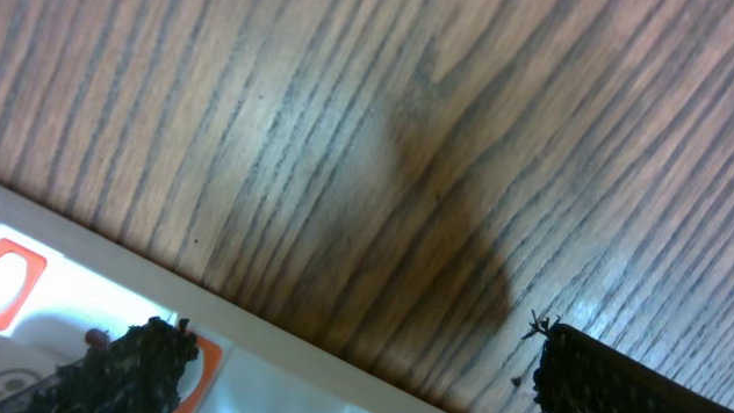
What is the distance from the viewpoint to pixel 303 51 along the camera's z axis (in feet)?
0.34

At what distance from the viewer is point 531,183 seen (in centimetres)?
10.6

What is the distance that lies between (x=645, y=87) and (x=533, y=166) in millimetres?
34

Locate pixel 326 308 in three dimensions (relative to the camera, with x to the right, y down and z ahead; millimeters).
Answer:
(-12, 32, 118)

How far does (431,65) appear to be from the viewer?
0.10m

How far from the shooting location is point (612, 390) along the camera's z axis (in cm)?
7.0

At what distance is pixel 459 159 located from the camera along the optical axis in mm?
106

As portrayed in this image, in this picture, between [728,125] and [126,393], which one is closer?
[126,393]

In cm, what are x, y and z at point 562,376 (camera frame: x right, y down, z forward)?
(4.5, 3.9, 8.7)

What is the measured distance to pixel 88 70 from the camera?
112 mm

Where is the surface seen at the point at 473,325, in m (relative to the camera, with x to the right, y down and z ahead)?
(0.032, 0.036, 0.114)

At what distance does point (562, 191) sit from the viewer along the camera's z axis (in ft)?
0.34

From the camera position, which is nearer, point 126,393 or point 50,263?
point 126,393

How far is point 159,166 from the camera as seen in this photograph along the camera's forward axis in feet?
0.38

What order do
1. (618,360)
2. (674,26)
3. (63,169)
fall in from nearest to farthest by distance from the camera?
(618,360), (674,26), (63,169)

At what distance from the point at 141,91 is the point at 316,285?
0.08m

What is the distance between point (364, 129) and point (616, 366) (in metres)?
0.08

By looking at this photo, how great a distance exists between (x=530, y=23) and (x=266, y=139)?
79 millimetres

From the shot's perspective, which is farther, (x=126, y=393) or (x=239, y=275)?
(x=239, y=275)

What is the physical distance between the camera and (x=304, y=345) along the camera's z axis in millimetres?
117

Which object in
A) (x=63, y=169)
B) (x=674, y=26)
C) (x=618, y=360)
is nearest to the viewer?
(x=618, y=360)

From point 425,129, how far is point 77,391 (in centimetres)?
9.4

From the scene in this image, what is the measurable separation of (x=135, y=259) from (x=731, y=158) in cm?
17.3
